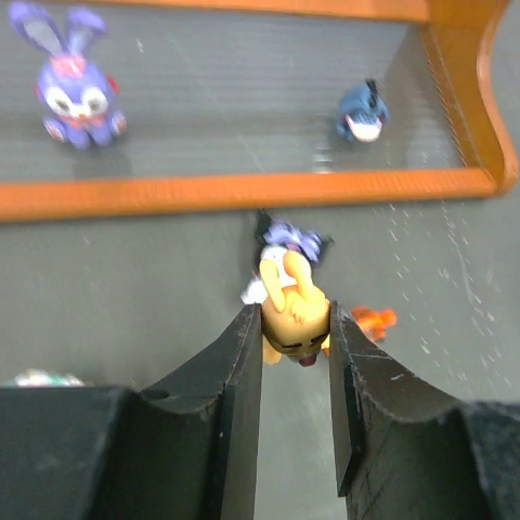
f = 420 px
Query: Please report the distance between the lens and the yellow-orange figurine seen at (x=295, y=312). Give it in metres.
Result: 0.130
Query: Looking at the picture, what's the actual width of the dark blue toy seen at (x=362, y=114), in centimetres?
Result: 3.2
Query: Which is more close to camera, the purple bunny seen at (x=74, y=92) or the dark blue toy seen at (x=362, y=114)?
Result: purple bunny
